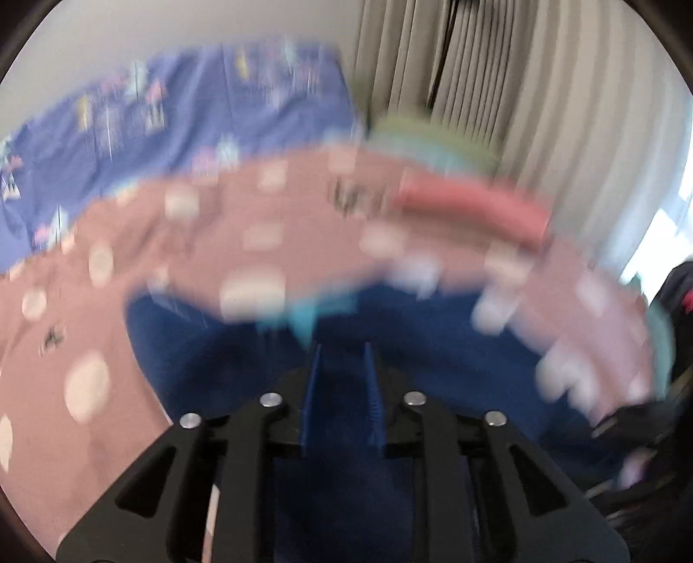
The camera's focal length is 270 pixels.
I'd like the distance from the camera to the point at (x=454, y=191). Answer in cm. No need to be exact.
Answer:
39
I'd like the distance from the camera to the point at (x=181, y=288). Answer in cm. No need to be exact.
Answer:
25
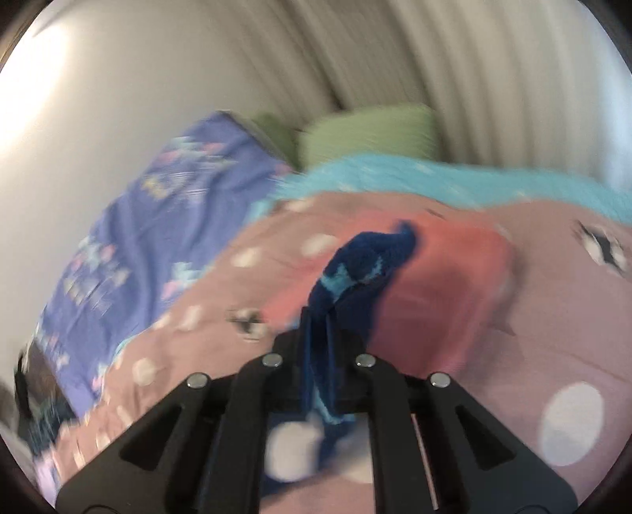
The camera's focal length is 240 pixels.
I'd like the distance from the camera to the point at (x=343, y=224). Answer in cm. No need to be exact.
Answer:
46
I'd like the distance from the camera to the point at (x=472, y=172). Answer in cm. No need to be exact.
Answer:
41
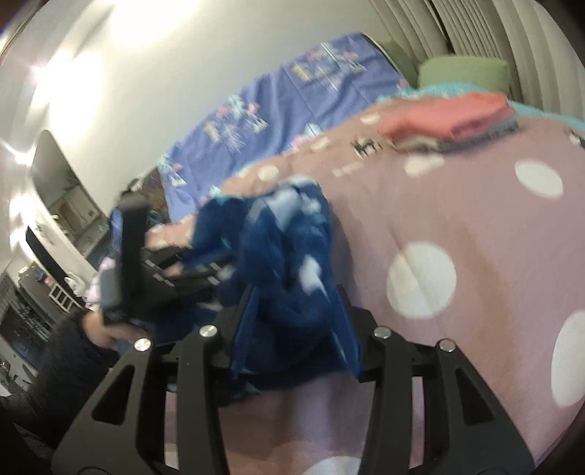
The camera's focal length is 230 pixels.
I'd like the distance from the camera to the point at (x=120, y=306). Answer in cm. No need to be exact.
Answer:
14
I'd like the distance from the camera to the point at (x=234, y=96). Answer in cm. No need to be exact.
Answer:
104
